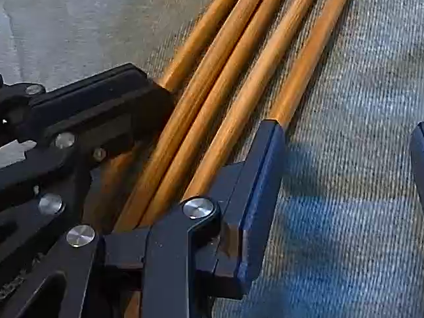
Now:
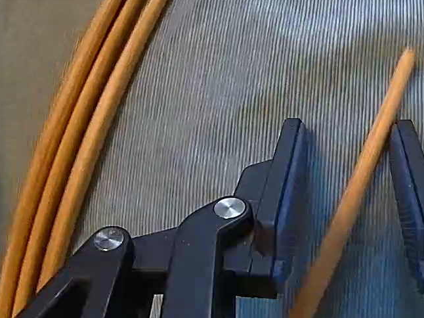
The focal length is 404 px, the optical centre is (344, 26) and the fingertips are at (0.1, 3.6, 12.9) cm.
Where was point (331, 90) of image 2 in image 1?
out of view
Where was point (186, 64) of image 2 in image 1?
[355, 16]
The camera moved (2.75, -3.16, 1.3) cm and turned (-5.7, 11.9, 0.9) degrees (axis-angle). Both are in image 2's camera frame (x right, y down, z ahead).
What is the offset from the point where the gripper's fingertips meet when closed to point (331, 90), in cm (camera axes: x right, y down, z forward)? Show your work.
Match in image 1: out of view, so can't triangulate
Depth ≈ 13.4 cm
Right of the camera = (x − centre x) × depth / focal length = (331 − 344) × 13.4 / 404 = -0.4 cm
Down from the camera = (y − centre y) × depth / focal length = (90 − 26) × 13.4 / 404 = 2.1 cm
Offset = (right, down, depth) − fingertips = (-0.4, 2.1, 13.4) − (0.1, 3.6, 12.9) = (-0.5, -1.5, 0.5) cm
Between the fingers? maybe
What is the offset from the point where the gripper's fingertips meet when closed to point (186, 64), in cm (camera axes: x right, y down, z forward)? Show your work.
Match in image 1: (355, 16)
Lens distortion: large, but it mostly cancels out here
Corrected for the turn = (355, 16) rotated by (5.7, -11.9, -0.9) degrees = (269, -25)
Parallax in y = -25 − 64 = -89 px
Pixels from centre = -25 − 26 = -51 px
Depth = (focal length × move down − pixels from centre × move ahead) / parallax = (404 × (-3.16) − (-51) × 1.3) / (-89) = (-1276.64 − (-66.3)) / (-89) = -1210.34 / (-89) = 13.6 cm
Right of the camera ≈ -5.7 cm
Down from the camera ≈ 1.3 cm
Offset = (right, down, depth) − fingertips = (-5.7, 1.3, 13.6) − (0.1, 3.6, 12.9) = (-5.8, -2.3, 0.7) cm
Between the fingers? no
